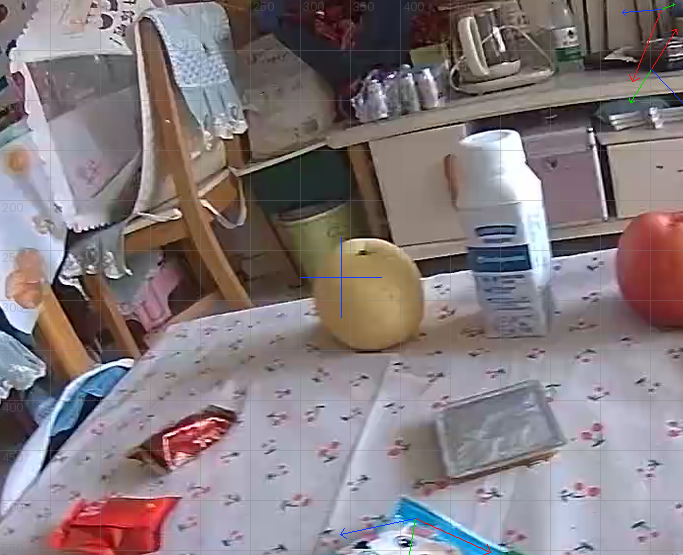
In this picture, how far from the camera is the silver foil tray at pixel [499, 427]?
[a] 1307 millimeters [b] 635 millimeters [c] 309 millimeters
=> c
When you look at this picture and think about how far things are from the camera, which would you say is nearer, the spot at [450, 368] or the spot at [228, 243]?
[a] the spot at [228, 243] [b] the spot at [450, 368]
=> b
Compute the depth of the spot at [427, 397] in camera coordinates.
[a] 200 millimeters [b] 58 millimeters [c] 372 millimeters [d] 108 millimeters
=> c
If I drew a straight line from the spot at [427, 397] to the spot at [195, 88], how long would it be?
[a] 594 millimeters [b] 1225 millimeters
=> b
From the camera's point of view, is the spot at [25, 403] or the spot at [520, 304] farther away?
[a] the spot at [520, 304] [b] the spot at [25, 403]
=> b
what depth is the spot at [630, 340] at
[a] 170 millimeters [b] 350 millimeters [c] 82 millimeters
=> b
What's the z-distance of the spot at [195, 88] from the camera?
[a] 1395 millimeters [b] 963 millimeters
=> a
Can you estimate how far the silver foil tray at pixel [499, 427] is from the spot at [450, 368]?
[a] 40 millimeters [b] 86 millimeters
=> b
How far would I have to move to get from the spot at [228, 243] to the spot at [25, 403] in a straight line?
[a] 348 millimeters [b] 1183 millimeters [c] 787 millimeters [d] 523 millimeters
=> c
